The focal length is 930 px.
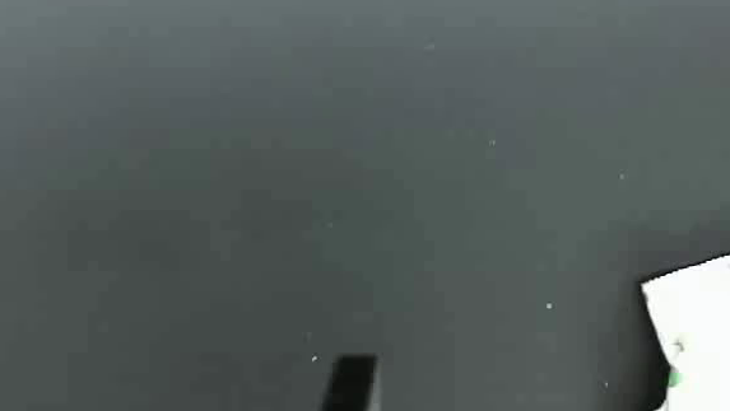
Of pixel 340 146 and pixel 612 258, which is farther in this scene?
pixel 612 258

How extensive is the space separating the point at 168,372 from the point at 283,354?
0.054m

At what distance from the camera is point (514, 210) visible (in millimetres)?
454

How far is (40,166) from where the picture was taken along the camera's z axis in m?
0.413

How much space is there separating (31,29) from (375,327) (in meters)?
0.199

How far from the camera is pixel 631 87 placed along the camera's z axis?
0.446 meters

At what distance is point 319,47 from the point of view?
41.8 centimetres

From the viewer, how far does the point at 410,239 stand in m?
0.450

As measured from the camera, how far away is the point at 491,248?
45.7 cm

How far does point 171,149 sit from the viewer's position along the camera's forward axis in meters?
0.420

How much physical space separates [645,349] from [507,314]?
8.3cm

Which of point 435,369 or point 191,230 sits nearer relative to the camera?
point 191,230

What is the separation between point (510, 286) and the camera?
1.525 feet

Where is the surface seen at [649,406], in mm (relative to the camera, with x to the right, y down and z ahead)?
(157, 111, 498)

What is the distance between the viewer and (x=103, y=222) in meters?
0.424

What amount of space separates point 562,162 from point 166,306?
199 mm

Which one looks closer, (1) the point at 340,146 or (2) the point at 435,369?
(1) the point at 340,146

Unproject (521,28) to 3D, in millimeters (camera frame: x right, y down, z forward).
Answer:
(72, -80, 430)

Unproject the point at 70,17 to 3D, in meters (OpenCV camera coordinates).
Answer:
(-0.117, -0.075, 0.399)

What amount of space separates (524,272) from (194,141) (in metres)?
0.171

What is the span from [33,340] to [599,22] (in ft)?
0.971
